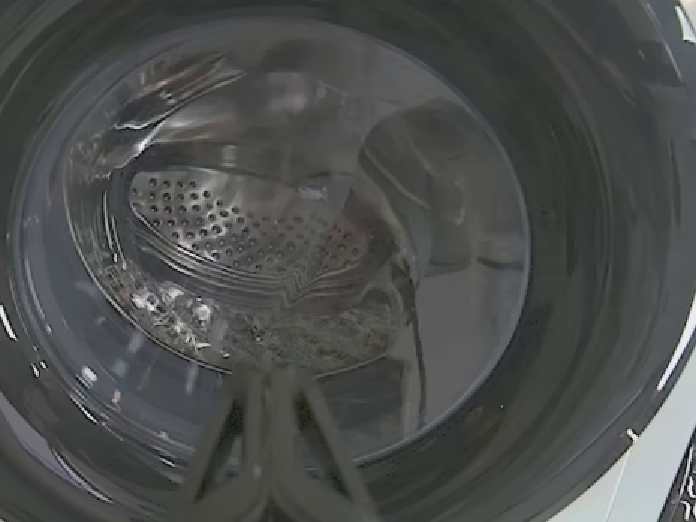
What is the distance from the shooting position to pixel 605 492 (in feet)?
1.708

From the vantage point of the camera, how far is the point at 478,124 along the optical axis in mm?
380

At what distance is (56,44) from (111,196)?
0.099 meters

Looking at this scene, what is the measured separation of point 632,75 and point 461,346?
0.189 meters

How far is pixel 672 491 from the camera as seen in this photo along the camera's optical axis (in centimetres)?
53.0

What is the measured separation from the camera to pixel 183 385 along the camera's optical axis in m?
0.475

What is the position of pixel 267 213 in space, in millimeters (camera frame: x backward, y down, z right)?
(-434, -28, -50)

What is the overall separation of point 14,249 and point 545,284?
0.980 ft

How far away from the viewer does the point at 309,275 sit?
1.494ft

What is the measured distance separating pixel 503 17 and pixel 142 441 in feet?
1.060

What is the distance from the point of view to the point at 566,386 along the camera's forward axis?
17.18 inches

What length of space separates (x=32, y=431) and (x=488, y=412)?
10.96 inches

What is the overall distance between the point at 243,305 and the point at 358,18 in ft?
0.655

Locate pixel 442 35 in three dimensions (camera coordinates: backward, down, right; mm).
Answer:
(-349, -106, 43)

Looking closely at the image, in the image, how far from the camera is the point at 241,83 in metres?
0.383

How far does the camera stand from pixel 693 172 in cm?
36.1

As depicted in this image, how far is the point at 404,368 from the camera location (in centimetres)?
47.8

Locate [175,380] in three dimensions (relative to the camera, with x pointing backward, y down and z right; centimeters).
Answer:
(-47.2, 8.1, -11.5)
